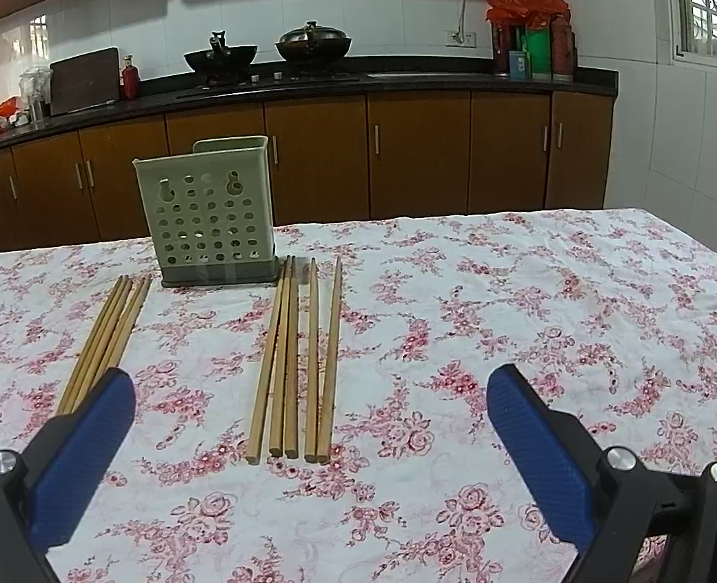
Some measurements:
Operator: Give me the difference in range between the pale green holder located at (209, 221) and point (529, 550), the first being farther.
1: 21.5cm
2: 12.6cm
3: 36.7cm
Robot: 1
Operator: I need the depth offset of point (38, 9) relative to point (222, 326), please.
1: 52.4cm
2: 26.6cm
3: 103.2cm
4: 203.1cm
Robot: 3
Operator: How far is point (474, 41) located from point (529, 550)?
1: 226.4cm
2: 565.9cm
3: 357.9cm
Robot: 1
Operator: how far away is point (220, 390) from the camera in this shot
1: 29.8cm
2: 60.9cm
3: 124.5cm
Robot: 1
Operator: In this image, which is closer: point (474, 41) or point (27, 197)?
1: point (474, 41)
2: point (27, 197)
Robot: 2
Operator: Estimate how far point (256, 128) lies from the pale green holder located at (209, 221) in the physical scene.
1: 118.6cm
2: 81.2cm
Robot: 1
